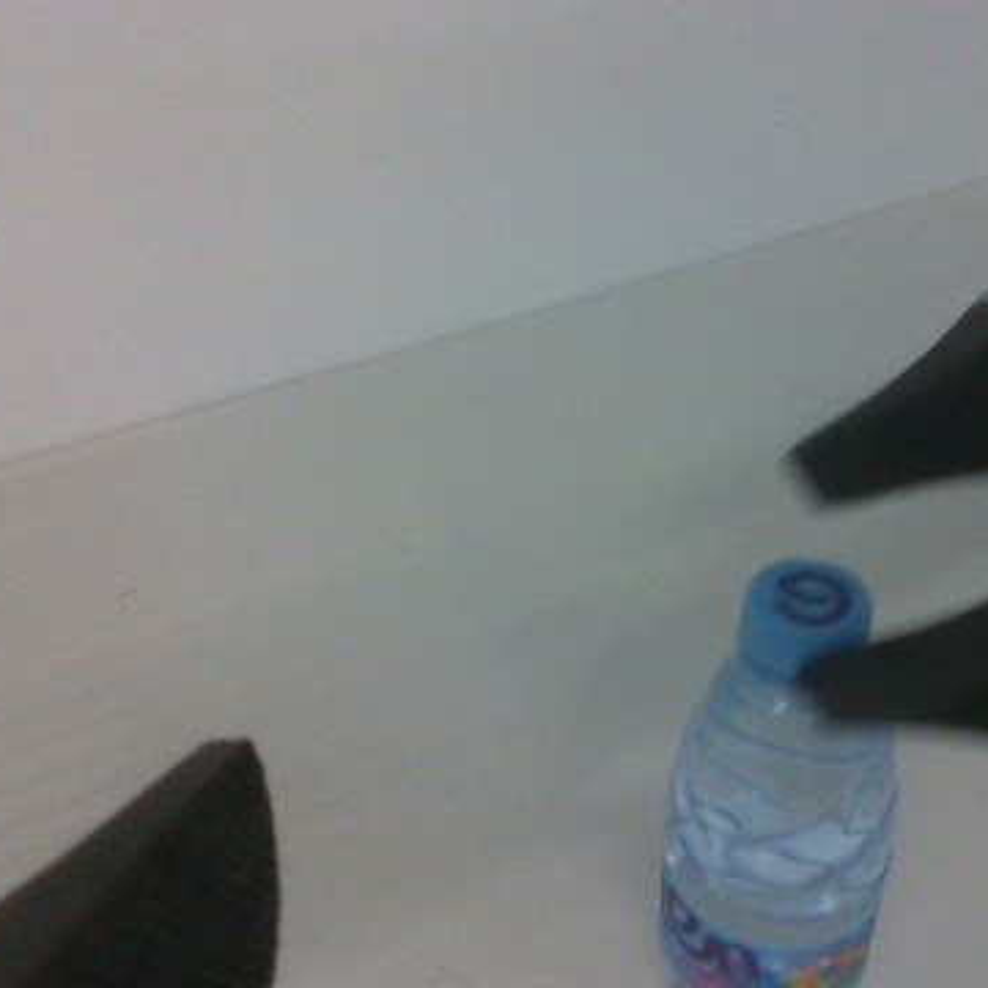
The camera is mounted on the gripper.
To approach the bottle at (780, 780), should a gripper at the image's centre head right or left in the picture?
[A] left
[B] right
B
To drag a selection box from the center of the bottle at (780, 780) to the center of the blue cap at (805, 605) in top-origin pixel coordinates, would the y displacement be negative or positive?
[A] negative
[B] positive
A
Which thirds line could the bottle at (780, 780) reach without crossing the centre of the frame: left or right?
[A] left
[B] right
B
